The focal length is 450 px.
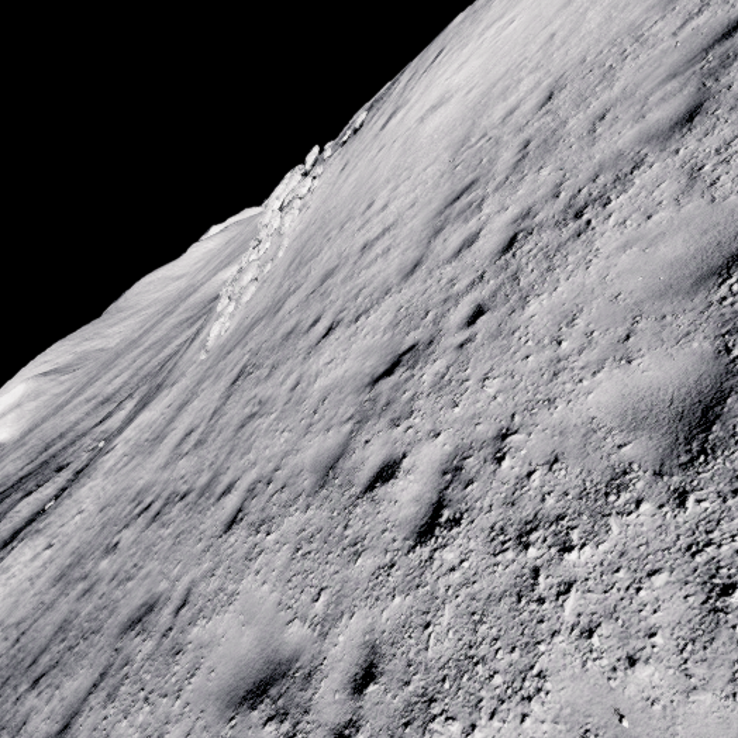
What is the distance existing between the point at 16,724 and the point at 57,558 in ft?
25.3

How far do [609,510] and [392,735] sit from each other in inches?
86.9

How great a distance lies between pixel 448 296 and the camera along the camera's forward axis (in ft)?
22.1

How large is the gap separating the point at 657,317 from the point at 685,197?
157 centimetres

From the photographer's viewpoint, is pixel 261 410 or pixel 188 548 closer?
pixel 188 548

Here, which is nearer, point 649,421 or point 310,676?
point 649,421

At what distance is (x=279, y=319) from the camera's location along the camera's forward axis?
12.7 meters

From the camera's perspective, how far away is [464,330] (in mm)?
5852

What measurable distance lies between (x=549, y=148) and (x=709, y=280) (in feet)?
15.2

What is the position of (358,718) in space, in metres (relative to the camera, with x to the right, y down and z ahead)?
(-0.08, 2.71, 3.30)

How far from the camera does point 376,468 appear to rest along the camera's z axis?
17.2ft

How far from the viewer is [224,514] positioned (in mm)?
7375

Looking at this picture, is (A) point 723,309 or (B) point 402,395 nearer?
(A) point 723,309

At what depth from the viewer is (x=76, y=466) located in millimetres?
30454

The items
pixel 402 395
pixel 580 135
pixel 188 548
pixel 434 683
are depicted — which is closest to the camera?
pixel 434 683

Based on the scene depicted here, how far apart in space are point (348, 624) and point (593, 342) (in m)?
3.41

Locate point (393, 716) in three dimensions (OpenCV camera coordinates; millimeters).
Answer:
(178, 2540, 3125)

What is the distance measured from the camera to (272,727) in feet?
12.5

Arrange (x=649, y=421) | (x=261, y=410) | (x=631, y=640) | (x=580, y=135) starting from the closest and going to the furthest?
1. (x=631, y=640)
2. (x=649, y=421)
3. (x=580, y=135)
4. (x=261, y=410)

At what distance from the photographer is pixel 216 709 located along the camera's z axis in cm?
446

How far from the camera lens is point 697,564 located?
2529 mm

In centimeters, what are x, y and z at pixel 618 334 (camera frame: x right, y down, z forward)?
(219, -29, 404)

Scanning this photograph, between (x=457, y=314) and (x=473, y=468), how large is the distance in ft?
8.65
